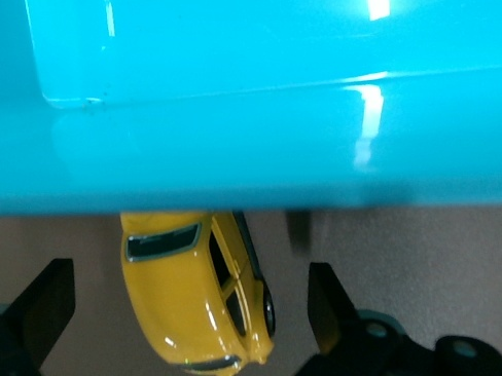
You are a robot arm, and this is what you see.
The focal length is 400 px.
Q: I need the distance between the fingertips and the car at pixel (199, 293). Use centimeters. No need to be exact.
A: 3cm.
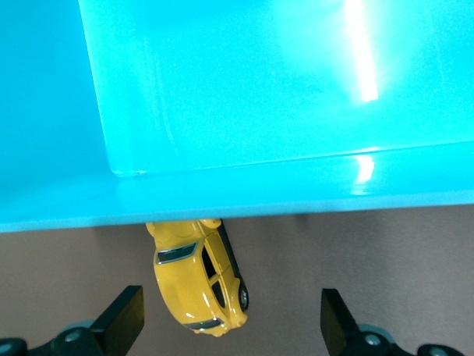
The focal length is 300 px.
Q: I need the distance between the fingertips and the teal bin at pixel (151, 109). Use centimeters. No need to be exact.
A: 14cm.
